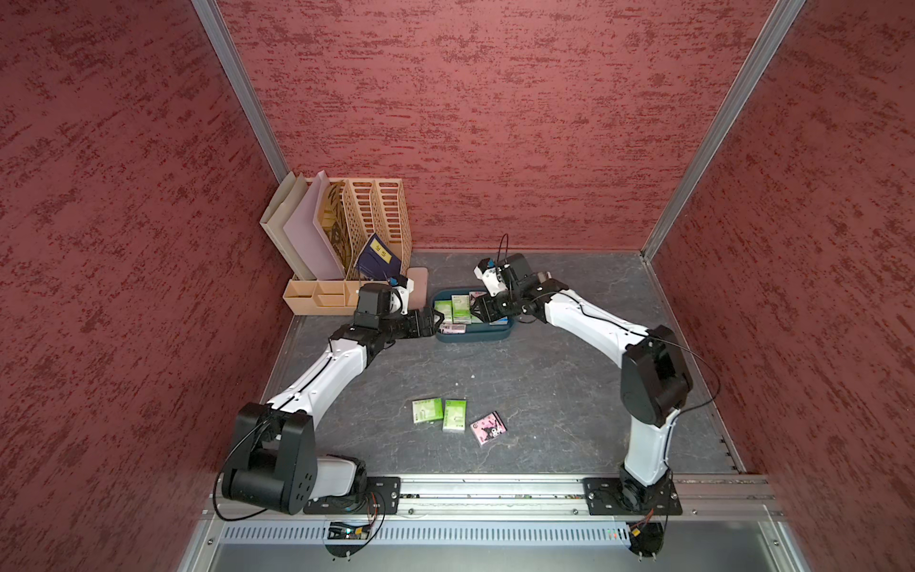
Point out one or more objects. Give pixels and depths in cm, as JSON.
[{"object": "pink tissue pack bottom", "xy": [492, 425], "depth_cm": 82.8}, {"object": "gold patterned book", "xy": [331, 221], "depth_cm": 101.8}, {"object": "aluminium front rail", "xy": [727, 495], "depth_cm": 77.5}, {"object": "lilac folder", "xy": [301, 228], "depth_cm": 92.0}, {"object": "beige folder", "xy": [279, 211], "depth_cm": 90.6}, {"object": "dark blue booklet", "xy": [376, 259], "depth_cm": 106.8}]
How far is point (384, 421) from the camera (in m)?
0.862
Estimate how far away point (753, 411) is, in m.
0.814
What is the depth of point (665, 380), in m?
0.522
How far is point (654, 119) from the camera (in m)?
0.907
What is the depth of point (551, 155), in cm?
97.9
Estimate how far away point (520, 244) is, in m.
1.258
